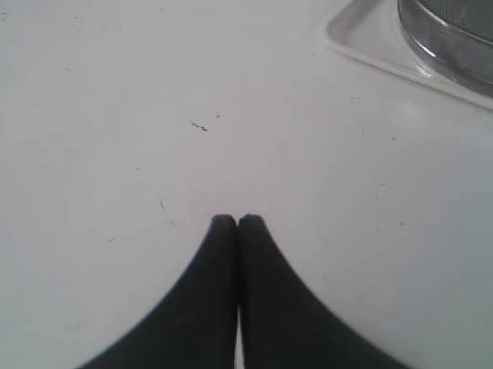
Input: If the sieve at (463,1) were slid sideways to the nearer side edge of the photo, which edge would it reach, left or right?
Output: right
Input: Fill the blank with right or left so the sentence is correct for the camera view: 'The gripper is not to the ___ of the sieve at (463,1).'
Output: right
